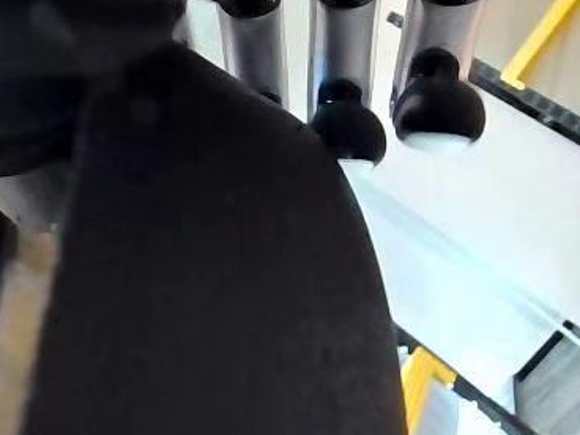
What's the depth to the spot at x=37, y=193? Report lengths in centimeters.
8.0 centimeters, roughly.
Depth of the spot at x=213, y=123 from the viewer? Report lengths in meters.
Maybe 0.067 meters.
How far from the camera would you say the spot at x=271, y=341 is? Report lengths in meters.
Roughly 0.062 meters from the viewpoint.
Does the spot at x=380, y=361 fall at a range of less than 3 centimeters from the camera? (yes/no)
No
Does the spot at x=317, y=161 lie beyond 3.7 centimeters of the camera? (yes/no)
Yes
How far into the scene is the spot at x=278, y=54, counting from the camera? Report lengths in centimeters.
It's 13.1 centimeters away.
